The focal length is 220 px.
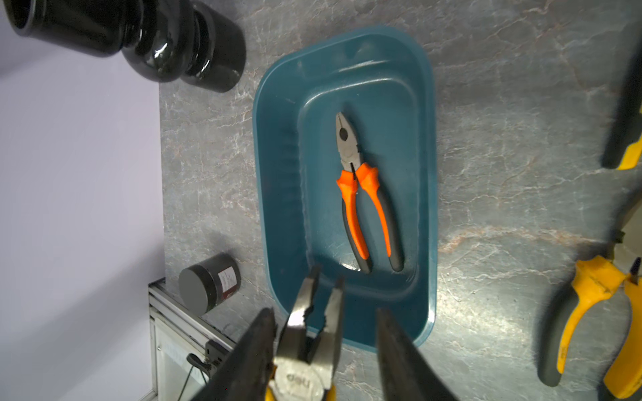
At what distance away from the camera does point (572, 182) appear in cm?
17.1

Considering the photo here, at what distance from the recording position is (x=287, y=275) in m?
0.261

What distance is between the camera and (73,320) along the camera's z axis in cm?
42.3

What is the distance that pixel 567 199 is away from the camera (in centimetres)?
17.3

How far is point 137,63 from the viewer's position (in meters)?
0.239

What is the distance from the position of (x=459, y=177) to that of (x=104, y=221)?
0.589 metres

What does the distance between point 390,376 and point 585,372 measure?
0.228m

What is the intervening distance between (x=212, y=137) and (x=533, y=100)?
38.2 cm

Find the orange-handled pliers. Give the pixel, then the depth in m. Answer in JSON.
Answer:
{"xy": [347, 153], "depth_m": 0.234}

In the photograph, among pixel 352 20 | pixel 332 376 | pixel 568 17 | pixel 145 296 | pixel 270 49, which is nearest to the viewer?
pixel 332 376

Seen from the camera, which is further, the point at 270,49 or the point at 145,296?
the point at 145,296

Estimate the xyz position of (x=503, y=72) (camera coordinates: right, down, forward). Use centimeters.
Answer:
(14.6, -9.2, 18.2)

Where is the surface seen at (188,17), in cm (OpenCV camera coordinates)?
(-13.6, -16.8, 22.8)

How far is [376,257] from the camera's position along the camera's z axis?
0.816ft

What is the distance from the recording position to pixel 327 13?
24.3cm

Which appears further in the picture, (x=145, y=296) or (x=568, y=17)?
(x=145, y=296)

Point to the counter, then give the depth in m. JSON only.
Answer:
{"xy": [503, 139], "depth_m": 0.187}

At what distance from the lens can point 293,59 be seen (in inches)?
8.07

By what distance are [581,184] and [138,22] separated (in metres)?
0.392
